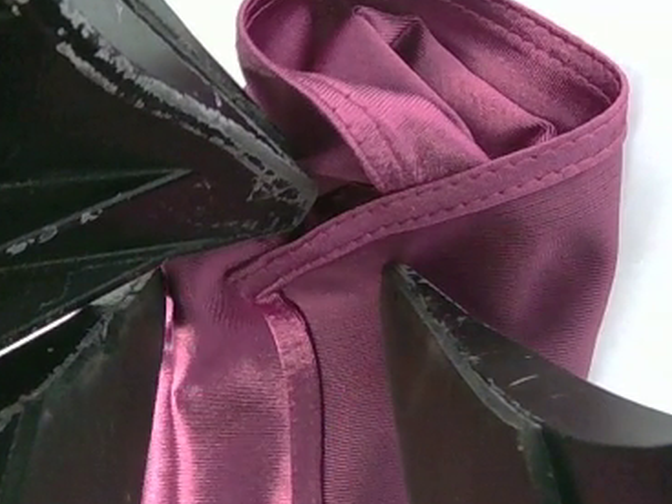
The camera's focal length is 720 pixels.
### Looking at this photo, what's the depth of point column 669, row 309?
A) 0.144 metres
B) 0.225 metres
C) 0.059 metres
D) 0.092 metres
A

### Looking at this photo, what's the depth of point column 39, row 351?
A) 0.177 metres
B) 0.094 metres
B

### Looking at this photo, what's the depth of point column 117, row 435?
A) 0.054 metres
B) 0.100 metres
B

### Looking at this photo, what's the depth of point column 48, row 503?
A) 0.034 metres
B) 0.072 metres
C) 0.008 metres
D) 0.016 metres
B

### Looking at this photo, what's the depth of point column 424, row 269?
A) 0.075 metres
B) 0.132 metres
B

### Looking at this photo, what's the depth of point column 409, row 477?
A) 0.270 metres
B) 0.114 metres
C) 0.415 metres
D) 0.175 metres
B

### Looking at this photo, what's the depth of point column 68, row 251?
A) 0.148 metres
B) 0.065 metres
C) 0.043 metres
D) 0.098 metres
D

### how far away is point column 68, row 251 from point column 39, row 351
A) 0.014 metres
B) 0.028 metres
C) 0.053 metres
A

